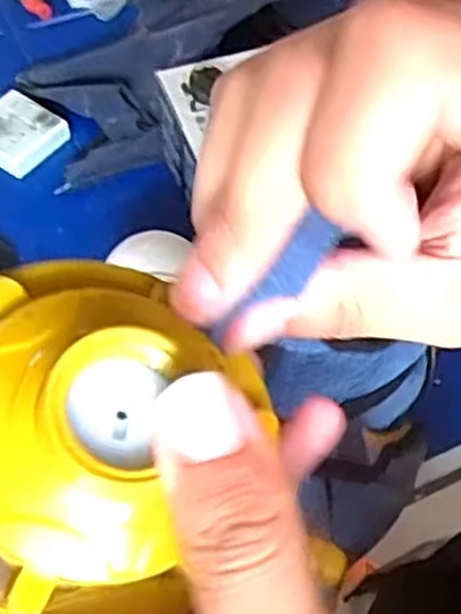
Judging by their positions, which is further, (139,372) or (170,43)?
(170,43)

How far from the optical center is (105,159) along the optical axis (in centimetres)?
93.6

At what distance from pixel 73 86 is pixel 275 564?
92.9cm

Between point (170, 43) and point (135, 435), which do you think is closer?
point (135, 435)

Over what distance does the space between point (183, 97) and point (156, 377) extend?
73.7cm

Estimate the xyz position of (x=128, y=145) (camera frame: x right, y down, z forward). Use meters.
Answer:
(-0.115, -0.182, 0.937)

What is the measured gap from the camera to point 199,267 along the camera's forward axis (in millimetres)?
171

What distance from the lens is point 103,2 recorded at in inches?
42.83

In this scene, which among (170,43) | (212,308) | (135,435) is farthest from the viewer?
(170,43)

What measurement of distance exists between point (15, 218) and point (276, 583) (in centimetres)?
84.7

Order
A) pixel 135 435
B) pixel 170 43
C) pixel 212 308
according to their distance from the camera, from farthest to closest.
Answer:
pixel 170 43 > pixel 212 308 > pixel 135 435

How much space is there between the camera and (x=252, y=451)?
139 mm

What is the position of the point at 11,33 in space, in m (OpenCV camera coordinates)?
(-0.287, -0.356, 1.103)

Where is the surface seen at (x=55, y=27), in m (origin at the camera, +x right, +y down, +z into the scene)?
(-0.229, -0.363, 1.098)

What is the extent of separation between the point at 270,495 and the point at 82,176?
83.3 cm

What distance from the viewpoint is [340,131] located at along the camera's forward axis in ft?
0.462

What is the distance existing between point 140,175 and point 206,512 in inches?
32.57

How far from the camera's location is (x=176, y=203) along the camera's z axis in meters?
0.931

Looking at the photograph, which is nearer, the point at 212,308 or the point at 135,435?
the point at 135,435

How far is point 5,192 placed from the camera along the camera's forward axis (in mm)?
942

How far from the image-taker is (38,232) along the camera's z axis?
914 millimetres

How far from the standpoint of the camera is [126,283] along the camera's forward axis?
0.189 m
